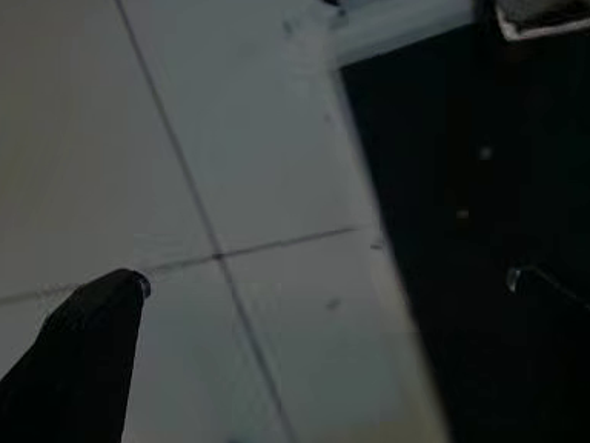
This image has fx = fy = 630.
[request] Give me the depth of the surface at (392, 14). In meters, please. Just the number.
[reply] 0.382
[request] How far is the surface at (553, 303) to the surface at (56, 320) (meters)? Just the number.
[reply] 0.073
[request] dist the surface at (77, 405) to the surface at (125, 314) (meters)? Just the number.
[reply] 0.022
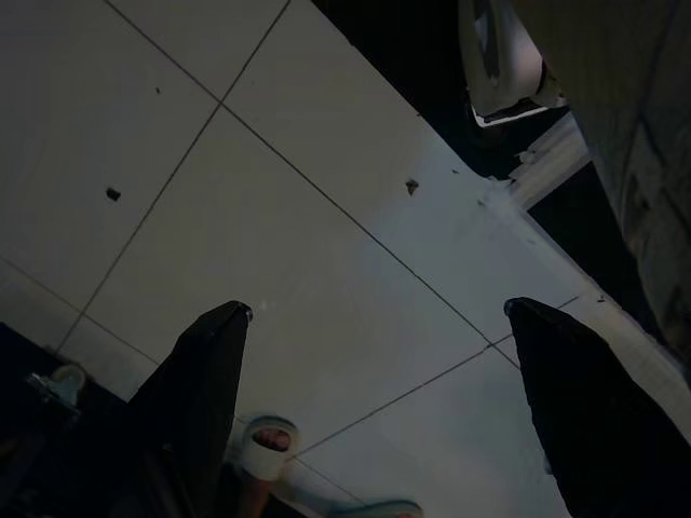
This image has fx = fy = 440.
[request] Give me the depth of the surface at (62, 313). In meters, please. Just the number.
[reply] 0.894
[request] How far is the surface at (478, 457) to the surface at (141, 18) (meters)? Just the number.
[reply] 0.900
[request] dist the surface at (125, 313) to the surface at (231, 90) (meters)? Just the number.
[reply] 0.508
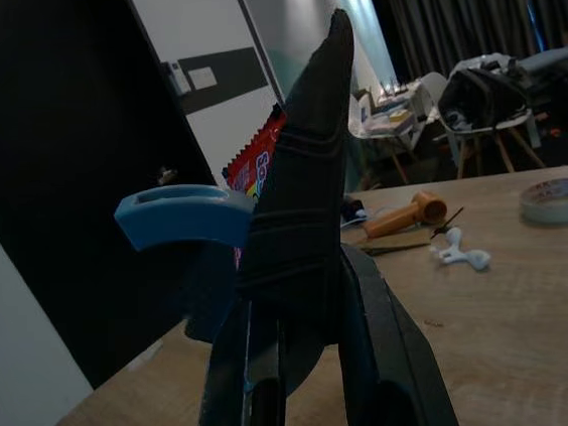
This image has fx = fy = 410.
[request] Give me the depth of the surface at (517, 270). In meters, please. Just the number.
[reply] 0.487
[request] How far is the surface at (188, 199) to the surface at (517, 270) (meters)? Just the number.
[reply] 0.499
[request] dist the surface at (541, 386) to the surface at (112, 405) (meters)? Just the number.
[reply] 0.547
